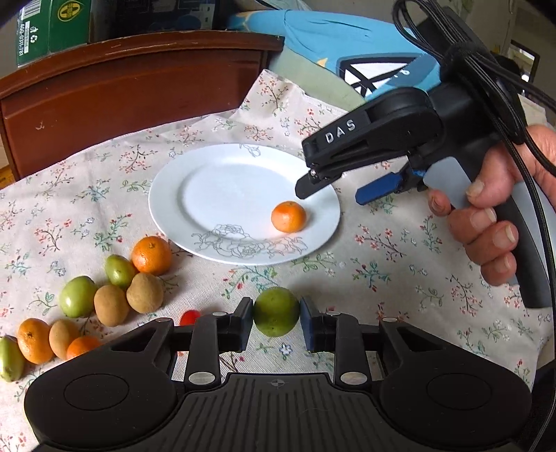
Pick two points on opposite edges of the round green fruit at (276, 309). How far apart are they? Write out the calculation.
Physical span ≈ 2.9 cm
Opposite edges: (276, 287), (276, 337)
Apparent span = 337 - 287 = 50 px
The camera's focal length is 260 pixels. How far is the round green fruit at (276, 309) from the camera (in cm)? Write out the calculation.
Depth = focal length * physical span / apparent span = 260 * 2.9 / 50 = 15.1 cm
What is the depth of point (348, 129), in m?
0.135
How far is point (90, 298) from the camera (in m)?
0.150
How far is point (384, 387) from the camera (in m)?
0.053
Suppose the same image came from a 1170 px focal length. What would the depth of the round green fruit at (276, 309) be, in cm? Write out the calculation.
Depth = focal length * physical span / apparent span = 1170 * 2.9 / 50 = 67.9 cm
